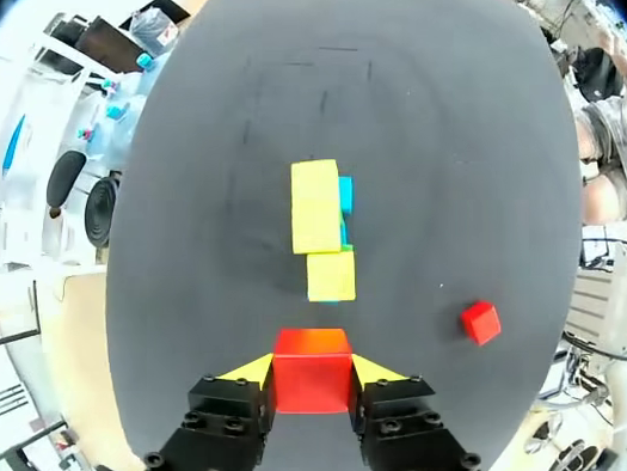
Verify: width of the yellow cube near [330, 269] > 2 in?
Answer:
No.
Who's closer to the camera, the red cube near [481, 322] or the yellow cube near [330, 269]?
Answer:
The yellow cube.
